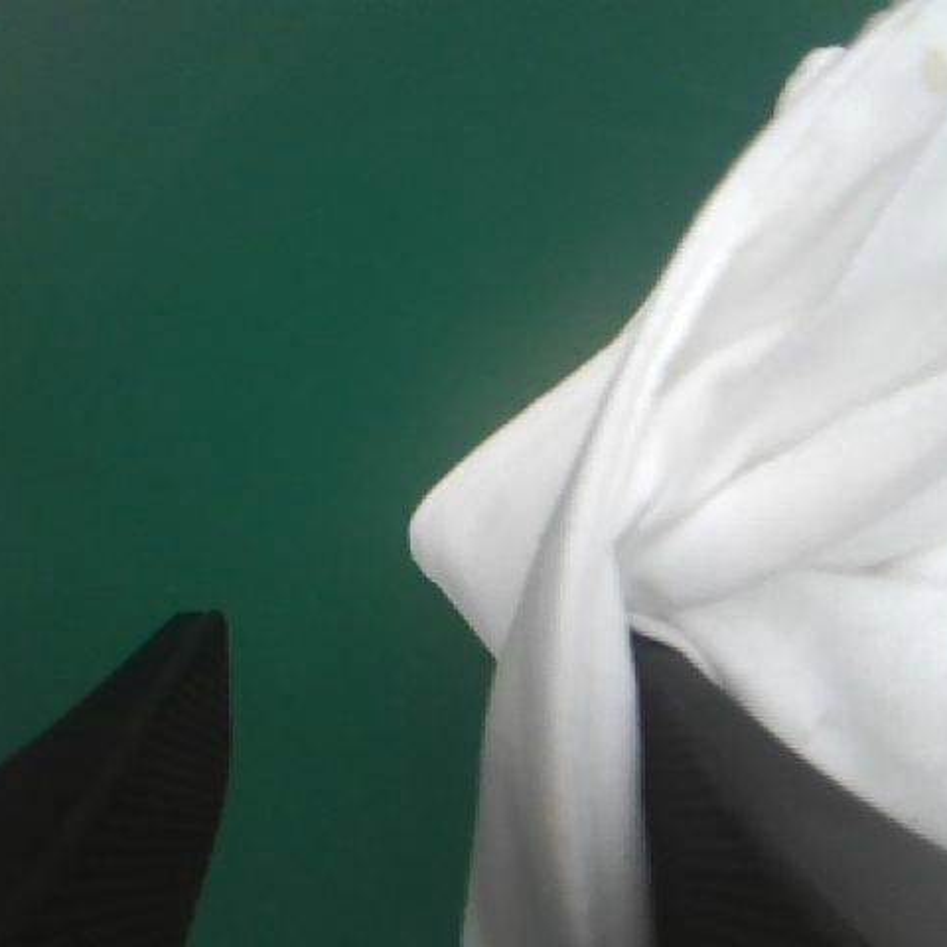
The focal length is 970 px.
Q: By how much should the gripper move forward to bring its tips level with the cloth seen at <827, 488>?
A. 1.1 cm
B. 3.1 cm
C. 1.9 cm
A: B. 3.1 cm
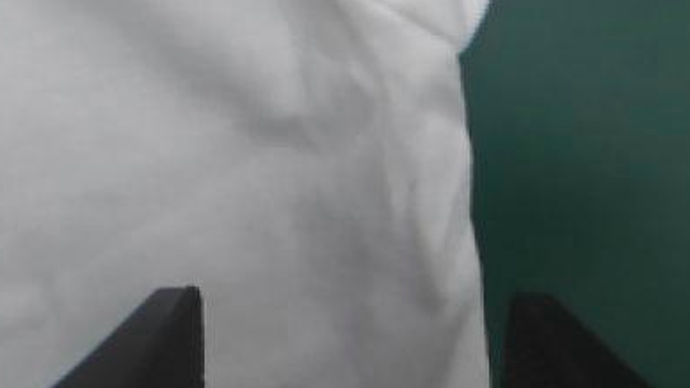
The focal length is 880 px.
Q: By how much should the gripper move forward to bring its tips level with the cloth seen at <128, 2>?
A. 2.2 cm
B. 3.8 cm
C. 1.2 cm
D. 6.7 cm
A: B. 3.8 cm
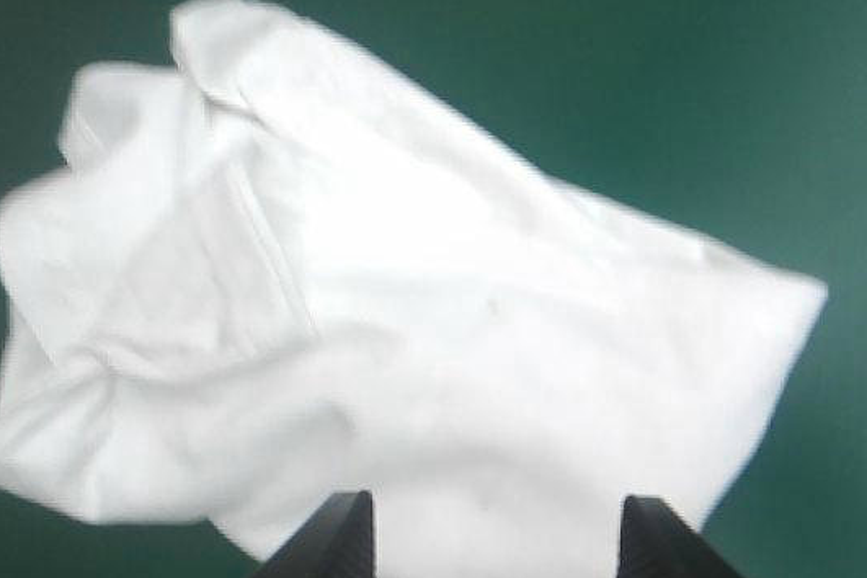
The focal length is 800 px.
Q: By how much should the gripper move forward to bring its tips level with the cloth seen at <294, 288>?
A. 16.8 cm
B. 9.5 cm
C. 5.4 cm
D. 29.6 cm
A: A. 16.8 cm
